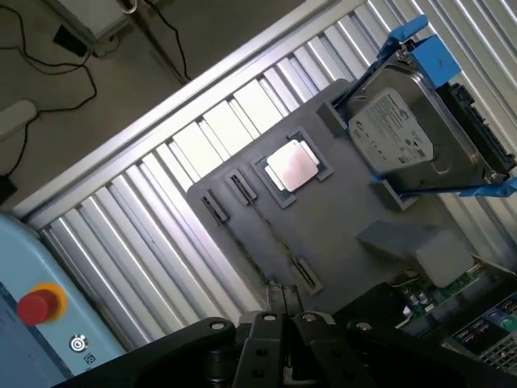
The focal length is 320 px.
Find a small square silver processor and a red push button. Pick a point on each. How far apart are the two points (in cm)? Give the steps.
Small square silver processor: pixel (291, 166), depth ≈ 31.9 cm
Red push button: pixel (36, 305), depth ≈ 28.2 cm
Offset in the image plane ≈ 26.5 cm
Depth offset = 31.9 - 28.2 = 3.7 cm
Distance = √(offset in the image plane² + depth offset²) = √(26.5² + 3.7²) = 26.8 cm
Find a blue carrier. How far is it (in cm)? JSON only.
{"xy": [404, 137], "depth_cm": 23.6}
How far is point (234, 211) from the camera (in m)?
0.332
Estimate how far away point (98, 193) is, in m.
0.344
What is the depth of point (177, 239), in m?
0.344
